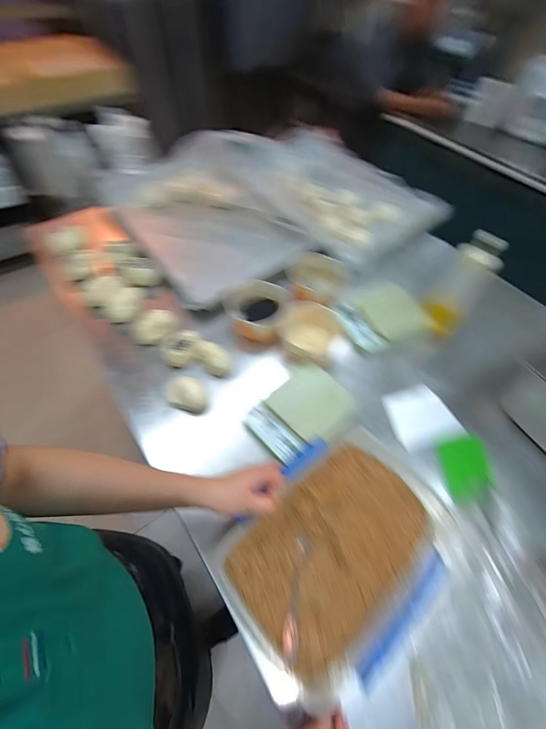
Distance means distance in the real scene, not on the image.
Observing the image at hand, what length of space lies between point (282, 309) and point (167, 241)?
1.514 ft

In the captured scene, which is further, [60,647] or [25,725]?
[60,647]

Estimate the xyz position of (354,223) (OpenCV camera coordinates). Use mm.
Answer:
(252, -434, 983)

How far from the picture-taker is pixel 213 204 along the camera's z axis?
103.7 cm

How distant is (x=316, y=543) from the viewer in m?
0.491

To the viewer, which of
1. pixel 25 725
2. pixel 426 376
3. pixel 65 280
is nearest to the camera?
pixel 25 725

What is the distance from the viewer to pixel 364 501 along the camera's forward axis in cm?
50.5

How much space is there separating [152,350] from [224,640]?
3.353 feet

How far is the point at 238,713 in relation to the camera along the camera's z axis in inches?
35.65

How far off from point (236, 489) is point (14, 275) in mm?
2600

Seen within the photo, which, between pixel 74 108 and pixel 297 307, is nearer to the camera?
pixel 297 307

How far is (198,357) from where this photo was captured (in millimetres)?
687

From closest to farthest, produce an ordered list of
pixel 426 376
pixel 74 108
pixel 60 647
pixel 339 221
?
pixel 60 647 < pixel 426 376 < pixel 339 221 < pixel 74 108

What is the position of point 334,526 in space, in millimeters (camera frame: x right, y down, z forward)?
(93, 247, 485)

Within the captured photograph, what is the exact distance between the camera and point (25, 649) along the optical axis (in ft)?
0.595

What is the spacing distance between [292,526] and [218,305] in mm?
512

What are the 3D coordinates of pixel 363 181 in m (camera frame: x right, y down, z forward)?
(0.354, -0.713, 1.241)

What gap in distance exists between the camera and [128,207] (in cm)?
99.6

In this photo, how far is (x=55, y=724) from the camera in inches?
6.99

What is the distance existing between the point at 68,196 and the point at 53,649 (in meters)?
2.322

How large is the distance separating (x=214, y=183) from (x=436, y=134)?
1.581 metres

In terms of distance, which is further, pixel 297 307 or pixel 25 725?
pixel 297 307

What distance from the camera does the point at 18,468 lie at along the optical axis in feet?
1.142
